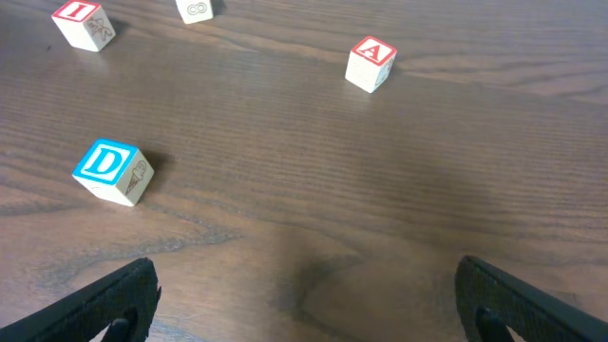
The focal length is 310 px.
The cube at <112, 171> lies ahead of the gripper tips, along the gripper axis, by 9.9 cm.
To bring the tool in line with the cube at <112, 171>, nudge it left.
